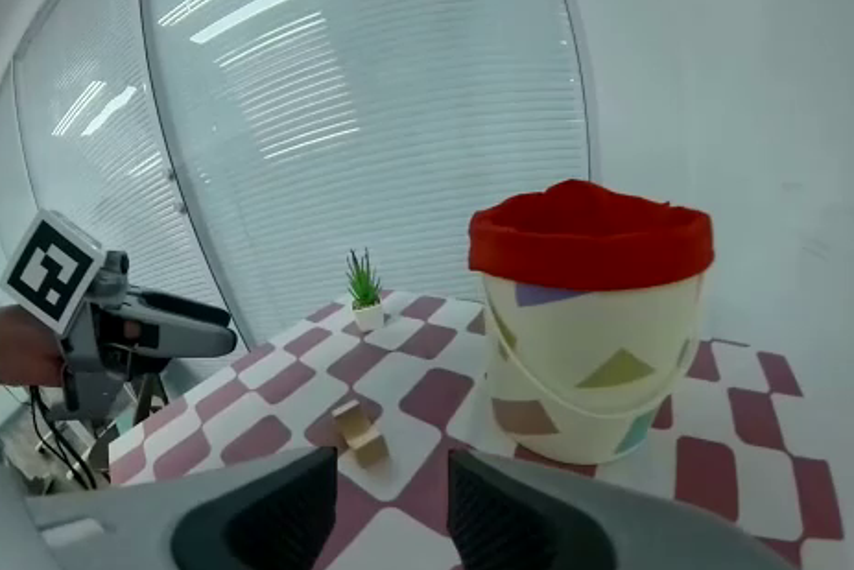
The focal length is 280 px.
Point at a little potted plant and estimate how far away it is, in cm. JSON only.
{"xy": [362, 277], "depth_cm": 45.9}
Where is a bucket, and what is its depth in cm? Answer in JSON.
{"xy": [591, 273], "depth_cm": 13.0}
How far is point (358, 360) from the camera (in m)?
0.408
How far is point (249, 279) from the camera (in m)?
0.816
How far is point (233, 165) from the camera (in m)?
0.643
